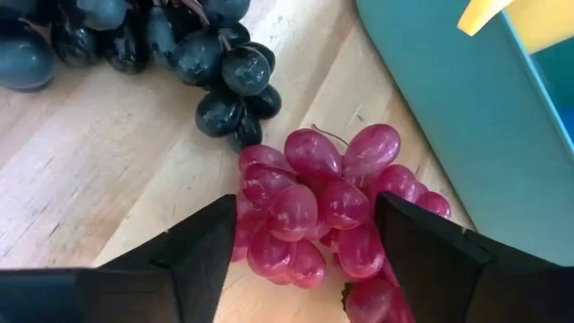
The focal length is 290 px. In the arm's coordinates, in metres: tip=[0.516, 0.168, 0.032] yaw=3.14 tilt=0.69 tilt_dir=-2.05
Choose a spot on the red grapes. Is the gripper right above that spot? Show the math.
Red grapes: pixel (333, 202)
Spot straight below the gripper: (313, 209)
Offset right in the picture ≈ 0.000 m
Offset up in the picture ≈ 0.001 m
Picture right, in the arm's axes = (cos(yaw), sin(yaw)) = (cos(3.14), sin(3.14)) = (-1.000, 0.002)
Picture up, in the arm's axes = (-sin(yaw), cos(yaw)) = (-0.002, -1.000)
Move = offset right × picture right + offset up × picture up = 0.000 × (-1.000, 0.002) + 0.001 × (-0.002, -1.000) = (0.000, -0.001) m
Goal = tip + move = (0.516, 0.168) + (0.000, -0.001) = (0.516, 0.167) m
Length of the move = √(0.000² + (-0.001)²) = 0.001 m
Lined up (within 0.02 m)? 0.001 < 0.02, so yes
